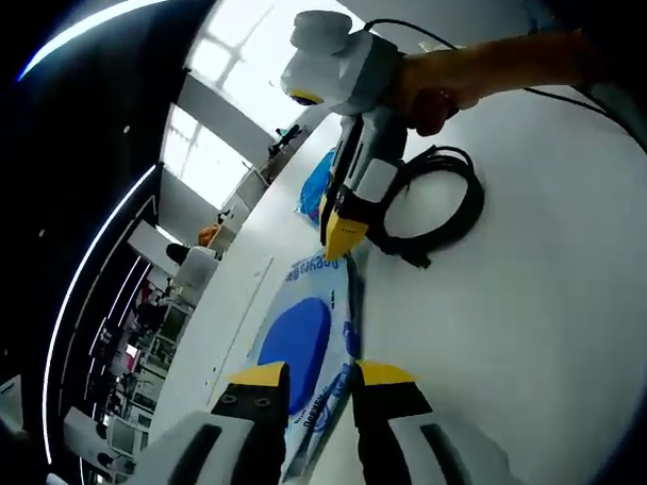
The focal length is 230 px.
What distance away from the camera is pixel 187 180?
161.97 inches

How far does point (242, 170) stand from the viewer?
3.556m

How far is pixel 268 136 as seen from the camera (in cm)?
288.9

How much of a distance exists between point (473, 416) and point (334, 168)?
0.217 m

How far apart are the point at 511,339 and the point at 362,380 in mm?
85

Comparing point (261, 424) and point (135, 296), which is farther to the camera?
point (135, 296)

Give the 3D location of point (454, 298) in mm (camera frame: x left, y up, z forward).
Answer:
(-86, -35, 126)

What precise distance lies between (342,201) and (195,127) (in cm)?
410.4

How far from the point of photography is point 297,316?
21.0 centimetres

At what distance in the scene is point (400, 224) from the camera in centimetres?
21.3

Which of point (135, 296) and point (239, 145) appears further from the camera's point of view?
point (135, 296)

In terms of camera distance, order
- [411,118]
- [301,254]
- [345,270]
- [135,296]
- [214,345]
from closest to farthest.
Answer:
[411,118] → [345,270] → [301,254] → [214,345] → [135,296]

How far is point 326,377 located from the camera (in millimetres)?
149

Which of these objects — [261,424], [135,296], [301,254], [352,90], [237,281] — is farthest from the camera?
[135,296]

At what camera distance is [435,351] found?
4.44 inches

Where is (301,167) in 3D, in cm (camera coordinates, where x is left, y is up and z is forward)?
(8.3, 28.6, 82.3)

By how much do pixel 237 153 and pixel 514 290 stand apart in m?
3.791

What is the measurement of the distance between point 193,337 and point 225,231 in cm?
255.1

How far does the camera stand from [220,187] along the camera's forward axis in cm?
401.0

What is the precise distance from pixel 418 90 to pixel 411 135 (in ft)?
0.717

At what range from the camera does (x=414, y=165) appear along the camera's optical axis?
0.241 m

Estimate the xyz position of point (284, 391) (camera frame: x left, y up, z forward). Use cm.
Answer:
(1.7, -6.2, 7.8)

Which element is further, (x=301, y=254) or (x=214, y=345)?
(x=214, y=345)
